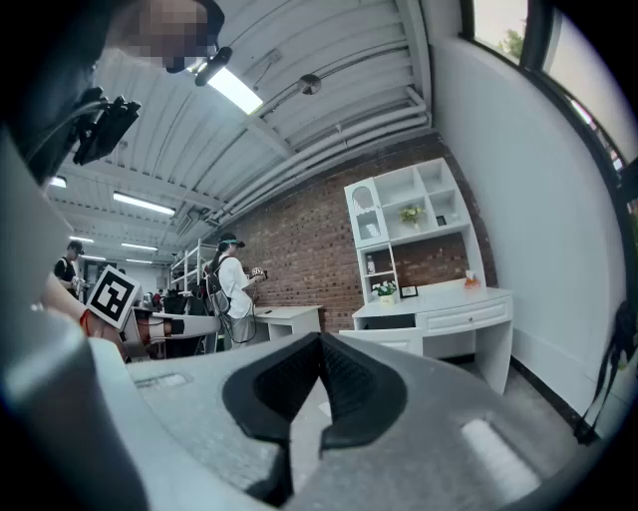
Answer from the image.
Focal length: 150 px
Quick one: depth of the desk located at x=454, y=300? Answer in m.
0.746

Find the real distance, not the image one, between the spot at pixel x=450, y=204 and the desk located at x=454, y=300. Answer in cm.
95.4

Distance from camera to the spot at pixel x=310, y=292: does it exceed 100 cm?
Yes.

